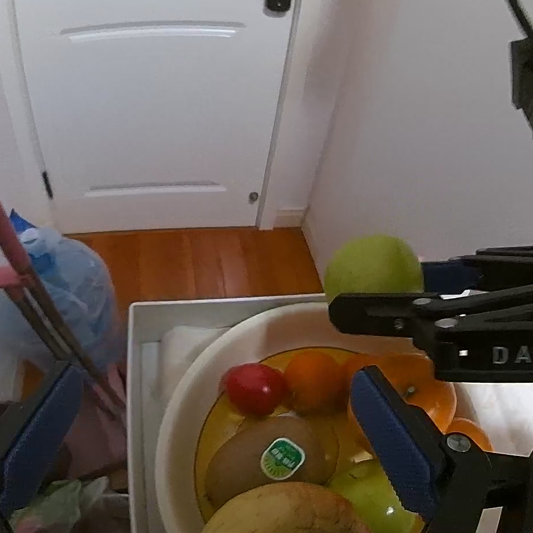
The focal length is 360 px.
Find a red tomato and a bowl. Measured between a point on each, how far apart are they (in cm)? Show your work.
Red tomato: at (254, 387), depth ≈ 18.8 cm
Bowl: at (174, 412), depth ≈ 16.9 cm
Offset across the image ≈ 4.3 cm
Depth offset = 18.8 - 16.9 = 1.9 cm
Total distance = sqrt(offset across the image^2 + depth offset^2) = sqrt(4.3^2 + 1.9^2) = 4.7 cm
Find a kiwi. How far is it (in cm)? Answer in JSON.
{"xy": [267, 460], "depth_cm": 15.2}
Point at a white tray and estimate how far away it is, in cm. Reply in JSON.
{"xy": [137, 436], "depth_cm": 16.3}
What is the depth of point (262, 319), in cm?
21.0
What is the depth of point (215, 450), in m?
0.178
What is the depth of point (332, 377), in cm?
19.3
